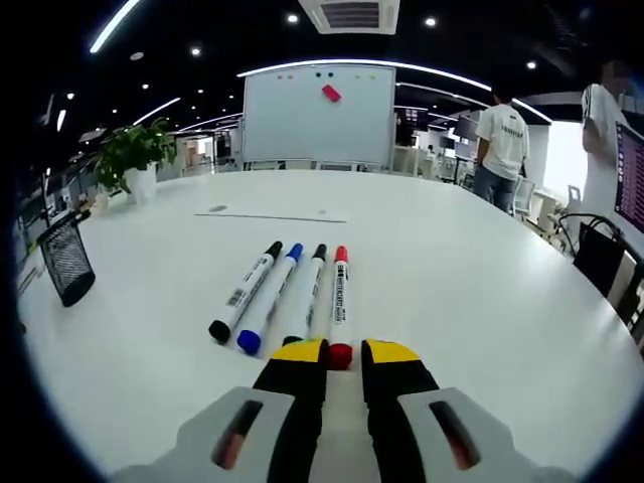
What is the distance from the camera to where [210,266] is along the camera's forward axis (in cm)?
19.7

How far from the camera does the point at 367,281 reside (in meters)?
0.189

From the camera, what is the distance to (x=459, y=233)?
0.302 metres

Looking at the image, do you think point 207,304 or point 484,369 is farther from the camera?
point 207,304

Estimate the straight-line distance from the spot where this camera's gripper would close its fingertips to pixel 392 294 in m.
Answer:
0.059

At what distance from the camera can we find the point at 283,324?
13.8cm

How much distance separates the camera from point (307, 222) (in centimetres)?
31.2

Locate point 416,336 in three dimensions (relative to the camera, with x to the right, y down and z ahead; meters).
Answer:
(0.054, 0.062, 0.130)

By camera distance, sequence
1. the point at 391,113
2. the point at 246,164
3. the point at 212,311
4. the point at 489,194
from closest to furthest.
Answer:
the point at 212,311 < the point at 391,113 < the point at 246,164 < the point at 489,194

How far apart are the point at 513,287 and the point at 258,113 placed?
139.2 cm

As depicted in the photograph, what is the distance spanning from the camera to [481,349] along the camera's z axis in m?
0.112

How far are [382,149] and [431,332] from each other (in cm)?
111.9

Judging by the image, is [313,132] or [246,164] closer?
[313,132]

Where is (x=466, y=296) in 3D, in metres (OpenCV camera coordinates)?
(0.119, 0.046, 0.166)

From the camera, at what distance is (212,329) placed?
0.374 ft

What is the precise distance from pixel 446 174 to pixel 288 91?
3.889 metres

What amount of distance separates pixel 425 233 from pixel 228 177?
2.676 ft

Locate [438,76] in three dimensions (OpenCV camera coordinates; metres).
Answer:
(2.142, -3.620, 3.044)

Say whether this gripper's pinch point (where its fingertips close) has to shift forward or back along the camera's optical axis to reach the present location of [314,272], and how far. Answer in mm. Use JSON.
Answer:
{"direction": "forward", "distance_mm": 52}

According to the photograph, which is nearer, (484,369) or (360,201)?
(484,369)

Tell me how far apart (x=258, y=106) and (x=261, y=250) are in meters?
1.226

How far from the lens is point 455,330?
13.2 cm

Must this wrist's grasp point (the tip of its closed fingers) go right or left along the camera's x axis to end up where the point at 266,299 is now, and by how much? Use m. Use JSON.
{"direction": "left", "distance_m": 0.064}

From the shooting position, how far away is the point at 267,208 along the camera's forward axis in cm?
37.3

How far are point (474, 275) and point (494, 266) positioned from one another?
5.2 cm

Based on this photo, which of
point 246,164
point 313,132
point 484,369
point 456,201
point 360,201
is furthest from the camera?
point 246,164

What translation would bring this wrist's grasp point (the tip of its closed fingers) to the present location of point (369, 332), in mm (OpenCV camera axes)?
(11, 3, 7)
